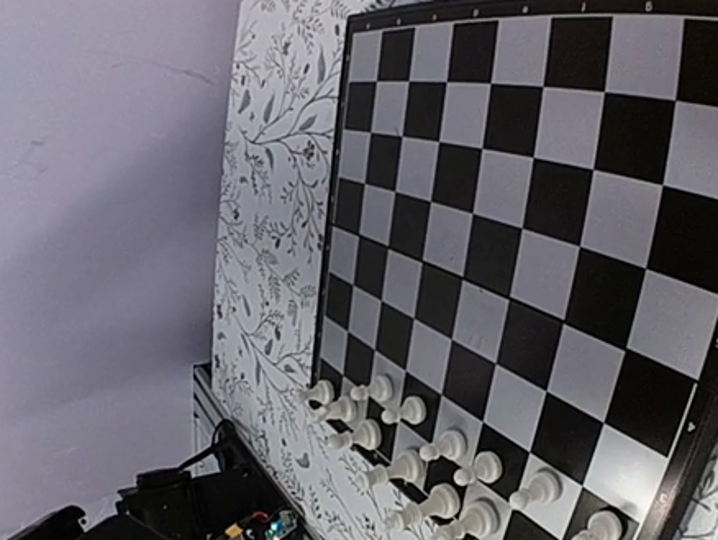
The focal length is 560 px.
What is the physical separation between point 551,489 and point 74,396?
2.033 feet

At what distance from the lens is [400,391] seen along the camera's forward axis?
31.7cm

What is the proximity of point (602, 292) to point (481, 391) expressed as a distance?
8.4cm

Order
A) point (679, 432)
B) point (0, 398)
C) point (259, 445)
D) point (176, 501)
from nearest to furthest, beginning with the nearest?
point (679, 432) → point (176, 501) → point (259, 445) → point (0, 398)

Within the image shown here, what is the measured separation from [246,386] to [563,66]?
1.494 feet

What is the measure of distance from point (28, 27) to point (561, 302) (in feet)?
1.89

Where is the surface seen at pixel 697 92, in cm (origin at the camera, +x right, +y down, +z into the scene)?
(11.8, -6.4, 16.6)

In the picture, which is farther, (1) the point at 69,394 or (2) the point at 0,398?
(1) the point at 69,394

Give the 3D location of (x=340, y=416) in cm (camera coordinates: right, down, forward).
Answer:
(-1.2, 9.5, 35.7)

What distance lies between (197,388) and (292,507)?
285 mm

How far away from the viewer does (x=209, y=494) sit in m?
0.51

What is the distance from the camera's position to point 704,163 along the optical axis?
0.546ft

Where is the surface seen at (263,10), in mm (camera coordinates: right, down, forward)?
(-91, -250, 496)

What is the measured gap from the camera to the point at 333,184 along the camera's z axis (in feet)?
1.22

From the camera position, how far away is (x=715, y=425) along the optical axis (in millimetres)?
165

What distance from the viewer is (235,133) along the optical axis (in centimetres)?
55.7

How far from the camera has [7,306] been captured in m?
0.56

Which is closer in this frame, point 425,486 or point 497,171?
point 497,171

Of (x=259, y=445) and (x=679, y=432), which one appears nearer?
(x=679, y=432)

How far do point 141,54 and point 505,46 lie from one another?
469mm

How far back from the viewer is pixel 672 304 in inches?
7.07

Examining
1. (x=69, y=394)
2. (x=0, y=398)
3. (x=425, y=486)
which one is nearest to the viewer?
(x=425, y=486)

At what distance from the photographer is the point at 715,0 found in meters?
0.15
